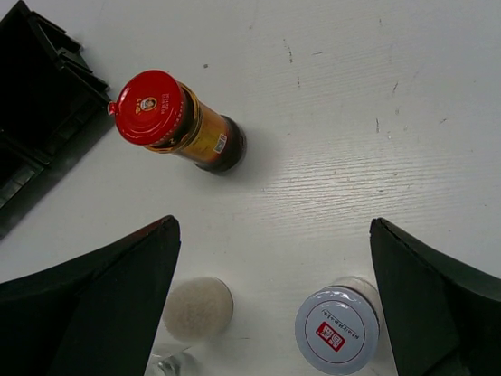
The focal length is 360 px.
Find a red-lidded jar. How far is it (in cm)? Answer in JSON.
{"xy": [161, 117], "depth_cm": 28.6}
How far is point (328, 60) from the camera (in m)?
0.396
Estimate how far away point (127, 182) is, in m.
0.452
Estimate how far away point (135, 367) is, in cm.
10.7
